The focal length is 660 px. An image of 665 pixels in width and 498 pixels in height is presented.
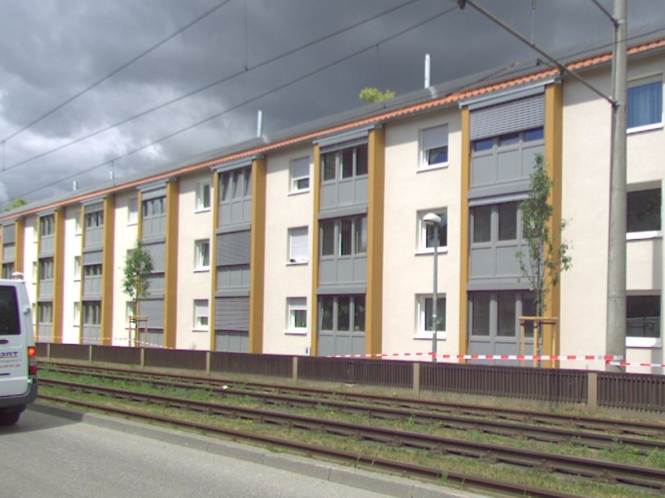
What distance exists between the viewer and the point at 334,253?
23.5 metres

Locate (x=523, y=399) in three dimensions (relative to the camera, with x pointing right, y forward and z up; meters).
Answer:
(3.50, 11.63, -2.68)

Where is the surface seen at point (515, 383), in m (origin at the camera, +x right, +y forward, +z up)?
(3.38, 11.75, -2.41)

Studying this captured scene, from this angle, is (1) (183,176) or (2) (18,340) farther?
(1) (183,176)

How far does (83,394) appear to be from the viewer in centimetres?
1571

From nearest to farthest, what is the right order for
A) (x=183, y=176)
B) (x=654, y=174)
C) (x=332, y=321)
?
(x=654, y=174) → (x=332, y=321) → (x=183, y=176)

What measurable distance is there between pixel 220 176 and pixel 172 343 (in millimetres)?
8238

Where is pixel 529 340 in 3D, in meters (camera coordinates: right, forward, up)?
(5.36, 17.33, -2.42)

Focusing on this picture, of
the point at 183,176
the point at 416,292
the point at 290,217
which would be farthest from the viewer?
the point at 183,176

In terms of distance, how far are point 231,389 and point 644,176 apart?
11.6m

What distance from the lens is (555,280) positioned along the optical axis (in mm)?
14597

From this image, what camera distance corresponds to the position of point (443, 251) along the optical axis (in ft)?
67.9

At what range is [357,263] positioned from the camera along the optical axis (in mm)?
22582

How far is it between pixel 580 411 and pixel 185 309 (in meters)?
23.6

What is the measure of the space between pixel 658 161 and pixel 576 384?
7393 millimetres

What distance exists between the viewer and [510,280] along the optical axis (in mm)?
17876

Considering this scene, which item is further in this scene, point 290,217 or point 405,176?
point 290,217

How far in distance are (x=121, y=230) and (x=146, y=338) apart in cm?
670

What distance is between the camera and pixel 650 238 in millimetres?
15472

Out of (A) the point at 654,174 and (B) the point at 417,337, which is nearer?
(A) the point at 654,174

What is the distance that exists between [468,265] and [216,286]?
43.9 ft

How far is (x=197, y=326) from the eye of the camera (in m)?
31.1

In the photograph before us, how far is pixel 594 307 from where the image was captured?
53.7 ft
